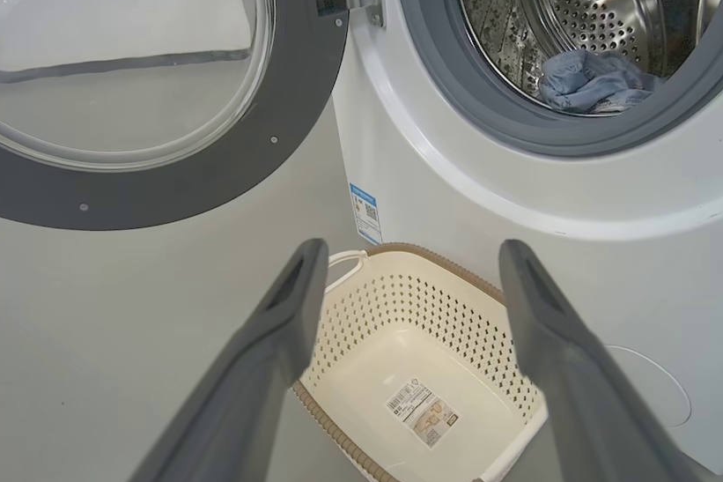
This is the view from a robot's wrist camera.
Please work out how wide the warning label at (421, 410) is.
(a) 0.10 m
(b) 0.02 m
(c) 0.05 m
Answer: c
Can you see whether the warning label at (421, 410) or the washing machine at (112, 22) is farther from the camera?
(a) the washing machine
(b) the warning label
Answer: b
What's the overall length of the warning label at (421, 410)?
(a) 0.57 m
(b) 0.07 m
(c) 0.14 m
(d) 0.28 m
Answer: b
